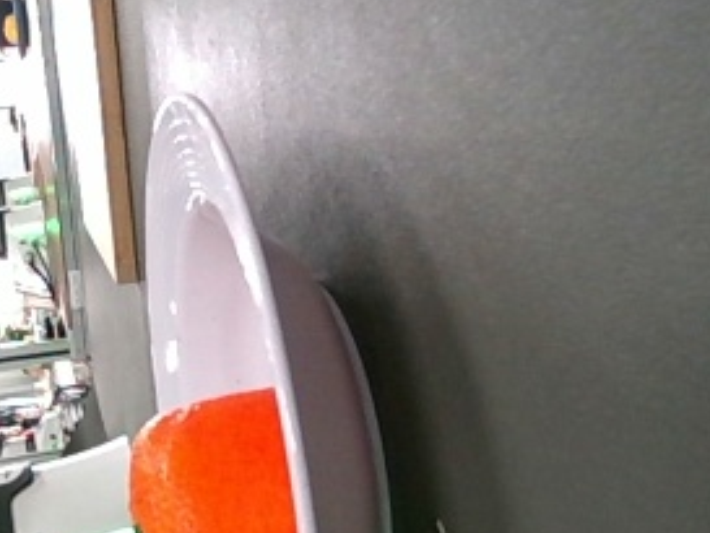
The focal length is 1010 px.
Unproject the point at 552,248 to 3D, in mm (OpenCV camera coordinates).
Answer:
(32, -3, 163)

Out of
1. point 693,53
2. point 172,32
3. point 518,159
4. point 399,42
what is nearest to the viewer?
point 693,53

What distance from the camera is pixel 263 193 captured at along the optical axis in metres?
0.341

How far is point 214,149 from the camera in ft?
0.773

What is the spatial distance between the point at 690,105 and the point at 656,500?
5.5 cm

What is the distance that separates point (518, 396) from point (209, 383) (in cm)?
19.4

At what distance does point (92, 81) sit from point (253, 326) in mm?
492

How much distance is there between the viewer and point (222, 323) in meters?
0.342

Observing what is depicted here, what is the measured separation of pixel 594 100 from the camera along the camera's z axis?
0.147 m

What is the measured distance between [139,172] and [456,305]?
49.5cm

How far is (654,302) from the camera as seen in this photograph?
0.139 meters

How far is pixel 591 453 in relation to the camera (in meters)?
0.158

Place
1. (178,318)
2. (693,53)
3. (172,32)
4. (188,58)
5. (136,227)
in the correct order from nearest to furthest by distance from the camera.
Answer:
1. (693,53)
2. (178,318)
3. (188,58)
4. (172,32)
5. (136,227)

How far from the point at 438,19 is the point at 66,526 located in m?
0.718

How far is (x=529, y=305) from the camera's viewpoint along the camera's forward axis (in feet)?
0.568

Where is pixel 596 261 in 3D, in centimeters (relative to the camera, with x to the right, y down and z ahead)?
(3.6, -0.1, 15.1)

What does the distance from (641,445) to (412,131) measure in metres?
0.092

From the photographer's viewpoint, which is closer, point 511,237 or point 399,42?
point 511,237

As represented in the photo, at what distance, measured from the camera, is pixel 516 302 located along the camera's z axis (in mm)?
177

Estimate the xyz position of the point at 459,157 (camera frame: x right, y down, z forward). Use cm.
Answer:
(2.0, -2.1, 19.3)

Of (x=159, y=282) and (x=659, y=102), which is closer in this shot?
(x=659, y=102)

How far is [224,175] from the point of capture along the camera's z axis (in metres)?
0.220

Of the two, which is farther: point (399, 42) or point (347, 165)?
point (347, 165)
